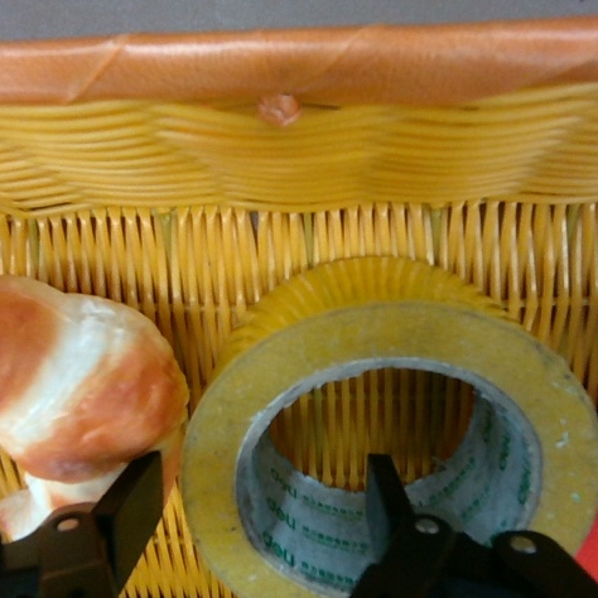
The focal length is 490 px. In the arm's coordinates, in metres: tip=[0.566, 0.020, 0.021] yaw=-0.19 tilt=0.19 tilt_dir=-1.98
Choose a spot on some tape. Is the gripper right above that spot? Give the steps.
Tape: pixel (281, 536)
Going straight down, the gripper lands at: (262, 493)
Error right in the image ≈ 0.008 m
Error up in the image ≈ -0.006 m
Image right, in the arm's axes = (cos(yaw), sin(yaw)) = (cos(-0.19), sin(-0.19)) = (0.982, -0.189)
Image up, in the arm's axes = (-sin(yaw), cos(yaw)) = (0.189, 0.982)
Move = error right × image right + error up × image up = 0.008 × (0.982, -0.189) + (-0.006) × (0.189, 0.982) = (0.007, -0.007) m
Goal = tip + move = (0.566, 0.020) + (0.007, -0.007) = (0.573, 0.013) m
Length of the move = √(0.007² + (-0.007)²) = 0.010 m
Lined up (within 0.02 m)? 0.010 < 0.02, so yes
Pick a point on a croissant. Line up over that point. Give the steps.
Croissant: pixel (71, 379)
Going straight down, the gripper lands at: (262, 493)
Error right in the image ≈ -0.047 m
Error up in the image ≈ 0.052 m
Image right, in the arm's axes = (cos(yaw), sin(yaw)) = (cos(-0.19), sin(-0.19)) = (0.982, -0.189)
Image up, in the arm's axes = (-sin(yaw), cos(yaw)) = (0.189, 0.982)
Move = error right × image right + error up × image up = -0.047 × (0.982, -0.189) + 0.052 × (0.189, 0.982) = (-0.036, 0.060) m
Goal = tip + move = (0.566, 0.020) + (-0.036, 0.060) = (0.530, 0.080) m
Length of the move = √((-0.036)² + 0.060²) = 0.070 m
Lined up already (within 0.02 m)? 0.070 ≥ 0.02, so no
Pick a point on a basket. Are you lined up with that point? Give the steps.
Basket: pixel (125, 169)
Going straight down, the gripper lands at: (262, 493)
Error right in the image ≈ -0.032 m
Error up in the image ≈ 0.106 m
Image right, in the arm's axes = (cos(yaw), sin(yaw)) = (cos(-0.19), sin(-0.19)) = (0.982, -0.189)
Image up, in the arm's axes = (-sin(yaw), cos(yaw)) = (0.189, 0.982)
Move = error right × image right + error up × image up = -0.032 × (0.982, -0.189) + 0.106 × (0.189, 0.982) = (-0.011, 0.110) m
Goal = tip + move = (0.566, 0.020) + (-0.011, 0.110) = (0.555, 0.130) m
Length of the move = √((-0.011)² + 0.110²) = 0.111 m
Lined up (within 0.02 m)? 0.111 ≥ 0.02, so no
